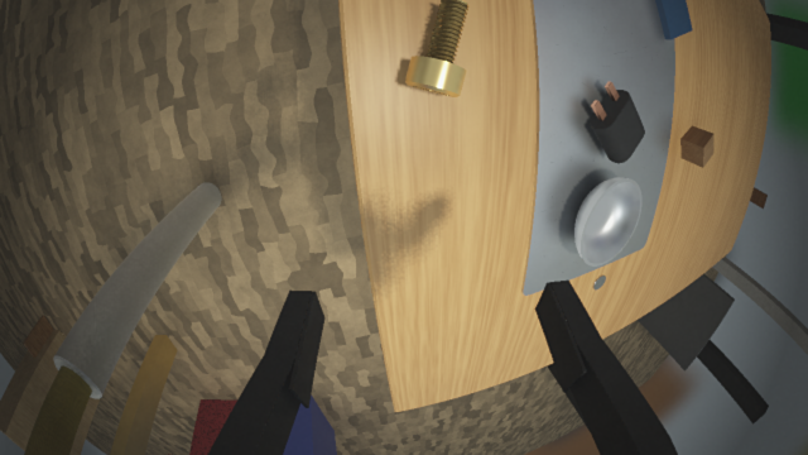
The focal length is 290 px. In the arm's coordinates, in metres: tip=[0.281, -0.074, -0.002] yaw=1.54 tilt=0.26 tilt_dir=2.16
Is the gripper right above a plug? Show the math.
Plug: pixel (616, 124)
Where the gripper would land: (390, 206)
Offset right in the picture ~ 0.162 m
Offset up in the picture ~ 0.061 m
Picture right, in the arm's axes = (cos(yaw), sin(yaw)) = (cos(1.54), sin(1.54)) = (0.031, 1.000)
Picture up, in the arm's axes = (-sin(yaw), cos(yaw)) = (-1.000, 0.031)
Move = offset right * picture right + offset up * picture up = 0.162 * (0.031, 1.000) + 0.061 * (-1.000, 0.031) = (-0.056, 0.164) m
Goal = tip + move = (0.281, -0.074) + (-0.056, 0.164) = (0.225, 0.090) m
Distance to move = sqrt((-0.056)**2 + 0.164**2) = 0.173 m
Lined up (within 0.02 m)? 0.173 >= 0.02, so no
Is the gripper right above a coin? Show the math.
Coin: pixel (599, 282)
Where the gripper would land: (390, 206)
Offset right in the picture ~ 0.239 m
Offset up in the picture ~ -0.121 m
Picture right, in the arm's axes = (cos(yaw), sin(yaw)) = (cos(1.54), sin(1.54)) = (0.031, 1.000)
Picture up, in the arm's axes = (-sin(yaw), cos(yaw)) = (-1.000, 0.031)
Move = offset right * picture right + offset up * picture up = 0.239 * (0.031, 1.000) + (-0.121) * (-1.000, 0.031) = (0.128, 0.235) m
Goal = tip + move = (0.281, -0.074) + (0.128, 0.235) = (0.409, 0.161) m
Distance to move = sqrt(0.128**2 + 0.235**2) = 0.268 m
Lined up (within 0.02 m)? 0.268 >= 0.02, so no
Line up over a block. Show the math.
Block: pixel (697, 145)
Where the gripper would land: (390, 206)
Offset right in the picture ~ 0.345 m
Offset up in the picture ~ 0.054 m
Picture right, in the arm's axes = (cos(yaw), sin(yaw)) = (cos(1.54), sin(1.54)) = (0.031, 1.000)
Picture up, in the arm's axes = (-sin(yaw), cos(yaw)) = (-1.000, 0.031)
Move = offset right * picture right + offset up * picture up = 0.345 * (0.031, 1.000) + 0.054 * (-1.000, 0.031) = (-0.043, 0.347) m
Goal = tip + move = (0.281, -0.074) + (-0.043, 0.347) = (0.238, 0.273) m
Distance to move = sqrt((-0.043)**2 + 0.347**2) = 0.350 m
Lined up to begin with (within 0.02 m)? 0.350 >= 0.02, so no
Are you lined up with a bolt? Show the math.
Bolt: pixel (442, 49)
Where the gripper would land: (390, 206)
Offset right in the picture ~ 0.026 m
Offset up in the picture ~ 0.094 m
Picture right, in the arm's axes = (cos(yaw), sin(yaw)) = (cos(1.54), sin(1.54)) = (0.031, 1.000)
Picture up, in the arm's axes = (-sin(yaw), cos(yaw)) = (-1.000, 0.031)
Move = offset right * picture right + offset up * picture up = 0.026 * (0.031, 1.000) + 0.094 * (-1.000, 0.031) = (-0.093, 0.029) m
Goal = tip + move = (0.281, -0.074) + (-0.093, 0.029) = (0.188, -0.045) m
Distance to move = sqrt((-0.093)**2 + 0.029**2) = 0.097 m
Lined up (within 0.02 m)? 0.097 >= 0.02, so no
